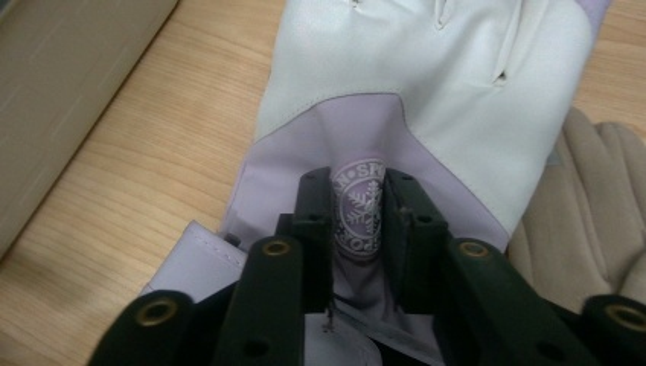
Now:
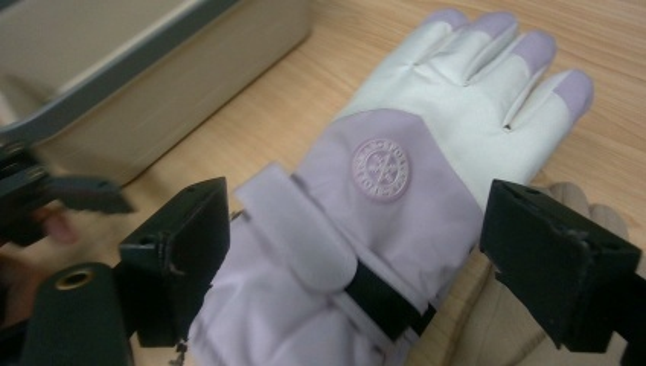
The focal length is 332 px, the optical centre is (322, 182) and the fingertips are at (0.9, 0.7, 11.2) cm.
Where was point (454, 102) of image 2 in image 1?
[431, 55]
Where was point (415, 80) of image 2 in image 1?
[366, 29]
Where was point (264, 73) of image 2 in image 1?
[138, 63]
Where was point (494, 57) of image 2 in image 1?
out of view
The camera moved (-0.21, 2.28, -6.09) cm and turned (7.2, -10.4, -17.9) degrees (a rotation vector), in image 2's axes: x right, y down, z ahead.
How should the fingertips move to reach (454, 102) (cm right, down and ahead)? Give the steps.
Same point in image 1: (431, 55)
Lens distortion: small
With the camera's turn undone = (431, 55) rotated by (-7.2, 10.4, 17.9) degrees = (527, 142)
Disparity in x = 527 - 454 = 73 px
Pixels from centre = 527 - 322 = 205 px
Depth = (focal length * move right - pixels from centre * move ahead) / disparity = (332 * (-0.21) - 205 * (-6.09)) / 73 = (-69.72 - (-1248.45)) / 73 = 1178.73 / 73 = 16.1 cm
Right of the camera = (x - centre x) * depth / focal length = (454 - 322) * 16.1 / 332 = 6.4 cm
Down from the camera = (y - centre y) * depth / focal length = (102 - 182) * 16.1 / 332 = -3.9 cm
From the fingertips = (right, down, depth) - fingertips = (6.4, -3.9, 16.1) - (0.9, 0.7, 11.2) = (5.5, -4.6, 4.9) cm
Would the fingertips close on that exact spot? no
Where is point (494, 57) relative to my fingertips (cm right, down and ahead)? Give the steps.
Same point in image 1: out of view, so can't triangulate
Depth by eye: about 17.6 cm
Right of the camera = (x - centre x) * depth / focal length = (494 - 322) * 17.6 / 332 = 9.1 cm
Down from the camera = (y - centre y) * depth / focal length = (57 - 182) * 17.6 / 332 = -6.6 cm
From the fingertips = (right, down, depth) - fingertips = (9.1, -6.6, 17.6) - (0.9, 0.7, 11.2) = (8.2, -7.3, 6.4) cm
Would the fingertips close on that exact spot? no
